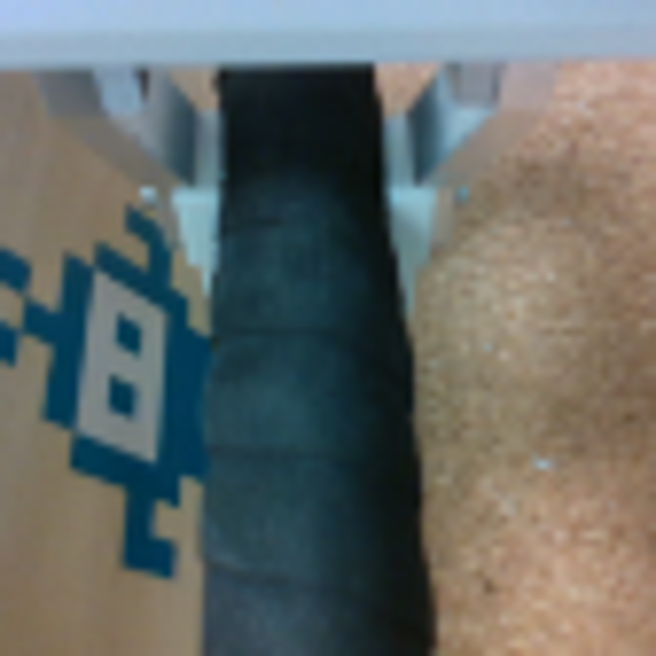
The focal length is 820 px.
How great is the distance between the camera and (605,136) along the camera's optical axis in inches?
10.65

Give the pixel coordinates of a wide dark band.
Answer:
[292,394]

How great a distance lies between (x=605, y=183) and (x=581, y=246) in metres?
0.023

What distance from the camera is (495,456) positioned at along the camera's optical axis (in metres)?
0.250

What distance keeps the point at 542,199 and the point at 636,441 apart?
0.085 meters

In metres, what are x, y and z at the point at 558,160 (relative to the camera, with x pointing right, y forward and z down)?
(0.074, 0.274, -0.056)

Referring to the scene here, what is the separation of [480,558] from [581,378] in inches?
2.42

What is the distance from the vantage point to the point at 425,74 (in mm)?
278

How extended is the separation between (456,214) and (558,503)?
0.337ft

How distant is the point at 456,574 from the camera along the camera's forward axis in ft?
0.800

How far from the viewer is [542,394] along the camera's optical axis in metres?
0.251

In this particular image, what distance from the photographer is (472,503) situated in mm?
249

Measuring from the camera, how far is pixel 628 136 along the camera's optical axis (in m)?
0.268

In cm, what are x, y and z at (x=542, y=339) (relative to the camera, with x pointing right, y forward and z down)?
(6.4, 25.6, 0.3)

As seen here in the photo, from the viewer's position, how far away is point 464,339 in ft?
0.874
